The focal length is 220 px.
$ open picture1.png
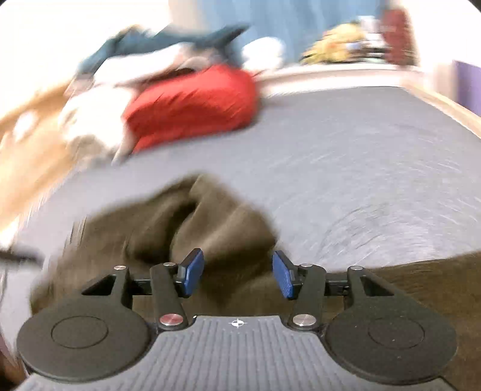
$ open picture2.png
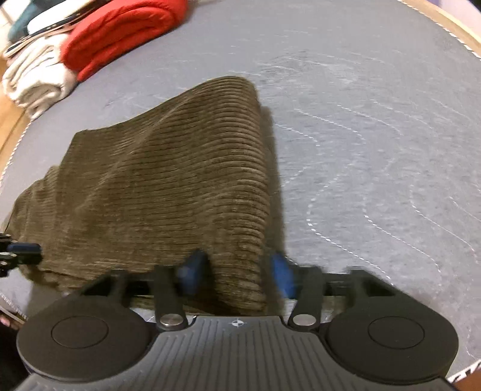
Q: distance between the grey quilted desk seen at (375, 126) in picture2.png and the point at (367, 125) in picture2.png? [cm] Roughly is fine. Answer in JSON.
{"estimate_cm": 1}

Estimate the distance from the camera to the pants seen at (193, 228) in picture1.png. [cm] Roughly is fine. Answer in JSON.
{"estimate_cm": 29}

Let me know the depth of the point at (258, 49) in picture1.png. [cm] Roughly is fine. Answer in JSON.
{"estimate_cm": 111}

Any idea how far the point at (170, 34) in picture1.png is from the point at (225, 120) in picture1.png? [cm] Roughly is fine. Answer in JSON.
{"estimate_cm": 59}

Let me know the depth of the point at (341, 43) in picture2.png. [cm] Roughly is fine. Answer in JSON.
{"estimate_cm": 31}

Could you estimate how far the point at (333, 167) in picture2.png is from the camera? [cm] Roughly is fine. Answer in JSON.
{"estimate_cm": 22}

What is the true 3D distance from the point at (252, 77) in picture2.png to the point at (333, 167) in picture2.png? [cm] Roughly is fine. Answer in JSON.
{"estimate_cm": 21}

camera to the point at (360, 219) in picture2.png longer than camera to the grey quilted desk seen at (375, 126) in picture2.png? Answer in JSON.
{"estimate": false}

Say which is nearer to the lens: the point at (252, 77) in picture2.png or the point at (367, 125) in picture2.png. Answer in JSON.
{"estimate": "point at (367, 125) in picture2.png"}

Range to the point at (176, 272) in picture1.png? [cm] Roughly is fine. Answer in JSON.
{"estimate_cm": 10}

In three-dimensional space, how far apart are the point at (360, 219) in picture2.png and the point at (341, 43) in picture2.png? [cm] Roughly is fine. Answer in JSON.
{"estimate_cm": 34}

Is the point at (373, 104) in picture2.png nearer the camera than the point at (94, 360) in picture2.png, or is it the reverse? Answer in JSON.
{"estimate": "point at (94, 360) in picture2.png"}

